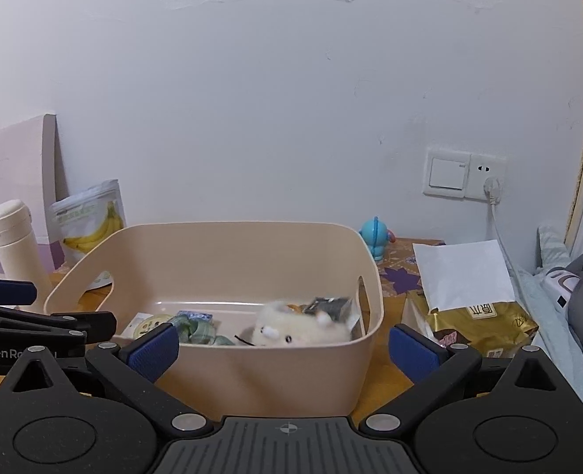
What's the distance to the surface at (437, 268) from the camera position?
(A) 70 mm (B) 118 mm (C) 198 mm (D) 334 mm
D
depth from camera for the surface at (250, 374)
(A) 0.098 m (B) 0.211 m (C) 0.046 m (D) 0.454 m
B
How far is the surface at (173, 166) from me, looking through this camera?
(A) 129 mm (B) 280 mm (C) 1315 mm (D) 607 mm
D
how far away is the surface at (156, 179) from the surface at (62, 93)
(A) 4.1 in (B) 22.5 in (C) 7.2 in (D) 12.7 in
D
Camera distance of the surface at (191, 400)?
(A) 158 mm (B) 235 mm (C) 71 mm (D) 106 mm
B
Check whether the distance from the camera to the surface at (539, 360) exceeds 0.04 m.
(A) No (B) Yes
B
